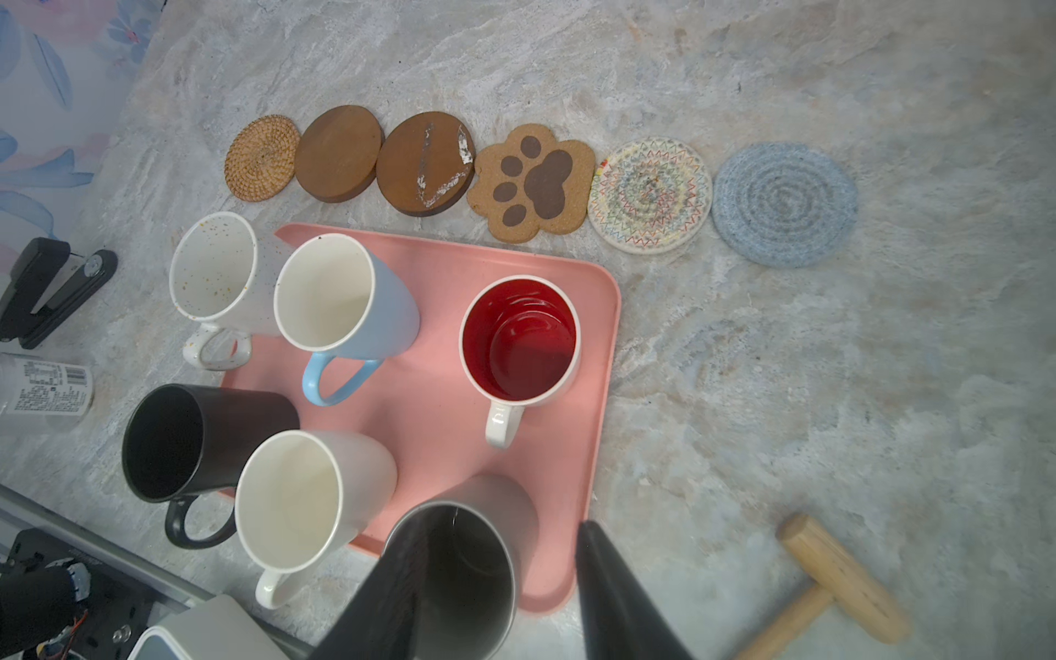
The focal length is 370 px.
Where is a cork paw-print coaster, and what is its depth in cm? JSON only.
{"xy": [529, 193], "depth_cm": 36.8}
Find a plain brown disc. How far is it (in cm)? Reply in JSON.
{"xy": [339, 147], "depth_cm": 42.6}
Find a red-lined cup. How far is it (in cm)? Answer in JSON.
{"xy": [518, 335], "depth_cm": 33.0}
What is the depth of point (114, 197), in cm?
50.4
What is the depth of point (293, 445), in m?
0.264
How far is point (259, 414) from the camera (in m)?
0.327
